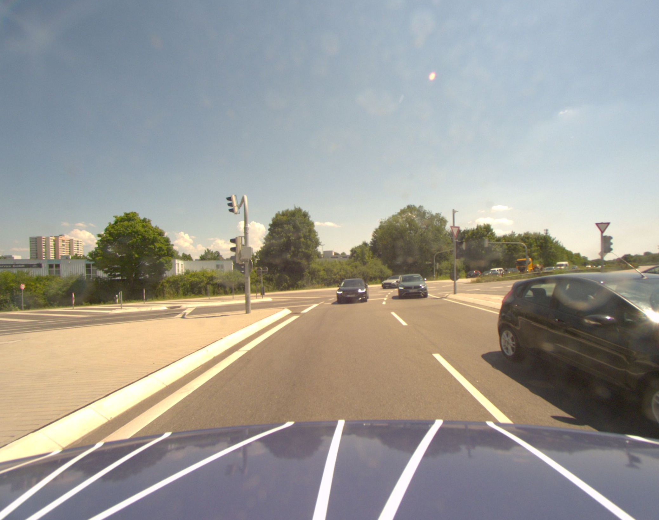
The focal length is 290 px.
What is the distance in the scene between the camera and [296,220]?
154 ft

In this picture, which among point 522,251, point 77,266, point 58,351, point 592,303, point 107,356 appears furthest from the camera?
point 522,251

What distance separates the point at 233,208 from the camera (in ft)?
57.4

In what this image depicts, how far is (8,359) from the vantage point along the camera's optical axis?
6.94 m

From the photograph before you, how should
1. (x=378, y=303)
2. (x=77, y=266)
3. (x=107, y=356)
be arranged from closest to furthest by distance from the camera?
(x=107, y=356) < (x=378, y=303) < (x=77, y=266)

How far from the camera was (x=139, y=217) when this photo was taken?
40.6 m

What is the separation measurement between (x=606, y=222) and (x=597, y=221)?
1.77 ft

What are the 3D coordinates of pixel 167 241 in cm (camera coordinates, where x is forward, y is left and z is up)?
(4062, 2196, 239)

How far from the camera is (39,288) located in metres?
35.4

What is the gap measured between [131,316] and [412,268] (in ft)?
160

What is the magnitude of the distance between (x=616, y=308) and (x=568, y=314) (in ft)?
1.95

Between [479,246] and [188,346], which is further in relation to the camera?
[479,246]

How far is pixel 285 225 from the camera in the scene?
1852 inches

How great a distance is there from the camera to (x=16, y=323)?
19137 millimetres

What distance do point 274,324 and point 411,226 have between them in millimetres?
50860

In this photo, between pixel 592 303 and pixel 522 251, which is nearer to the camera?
pixel 592 303

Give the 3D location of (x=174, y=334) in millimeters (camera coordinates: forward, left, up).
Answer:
(8952, 4703, -2288)

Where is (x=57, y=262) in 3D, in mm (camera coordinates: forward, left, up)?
(61418, 55162, -583)

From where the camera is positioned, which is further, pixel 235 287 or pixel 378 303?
pixel 235 287

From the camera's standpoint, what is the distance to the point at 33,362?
644 centimetres

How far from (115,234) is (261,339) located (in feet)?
124

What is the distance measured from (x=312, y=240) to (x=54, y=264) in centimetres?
6016

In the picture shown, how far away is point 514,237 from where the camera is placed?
73.8 m
